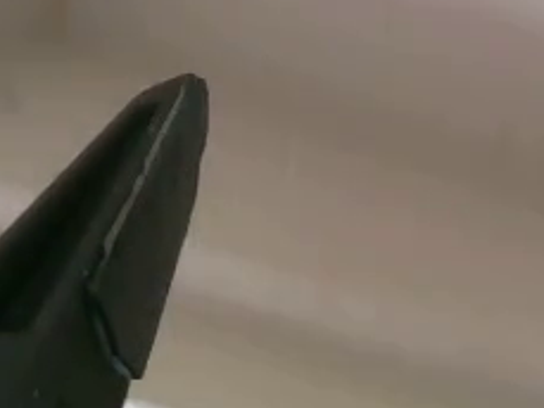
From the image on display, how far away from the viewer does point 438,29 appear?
27.9cm

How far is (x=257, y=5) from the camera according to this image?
298 mm

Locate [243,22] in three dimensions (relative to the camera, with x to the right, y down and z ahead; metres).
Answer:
(-0.010, -0.070, 0.303)

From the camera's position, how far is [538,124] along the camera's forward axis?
0.284 metres

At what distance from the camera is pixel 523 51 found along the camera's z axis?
0.272 m

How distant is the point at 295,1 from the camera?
0.292 m

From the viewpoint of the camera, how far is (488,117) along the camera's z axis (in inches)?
11.37

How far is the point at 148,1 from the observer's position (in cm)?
31.1

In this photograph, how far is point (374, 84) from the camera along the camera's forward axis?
297mm

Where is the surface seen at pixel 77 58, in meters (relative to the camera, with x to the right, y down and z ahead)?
(-0.072, -0.057, 0.316)

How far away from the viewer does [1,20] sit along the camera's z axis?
289 millimetres
